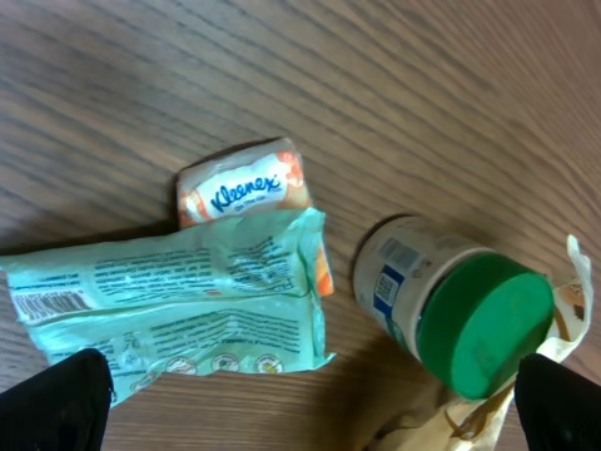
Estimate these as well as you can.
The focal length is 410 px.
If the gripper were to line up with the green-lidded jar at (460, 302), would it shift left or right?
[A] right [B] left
[A]
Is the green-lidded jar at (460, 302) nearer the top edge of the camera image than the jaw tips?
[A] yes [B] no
[A]
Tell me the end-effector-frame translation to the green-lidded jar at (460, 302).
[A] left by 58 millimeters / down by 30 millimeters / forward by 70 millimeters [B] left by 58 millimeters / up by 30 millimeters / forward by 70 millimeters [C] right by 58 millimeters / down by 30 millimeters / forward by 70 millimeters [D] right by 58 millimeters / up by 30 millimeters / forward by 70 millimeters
[C]
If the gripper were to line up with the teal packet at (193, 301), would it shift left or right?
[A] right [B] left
[B]
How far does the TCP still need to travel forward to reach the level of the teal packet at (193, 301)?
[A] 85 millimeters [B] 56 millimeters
[B]
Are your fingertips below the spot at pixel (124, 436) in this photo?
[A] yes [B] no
[B]
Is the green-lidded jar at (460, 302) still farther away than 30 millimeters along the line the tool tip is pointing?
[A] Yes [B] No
[A]
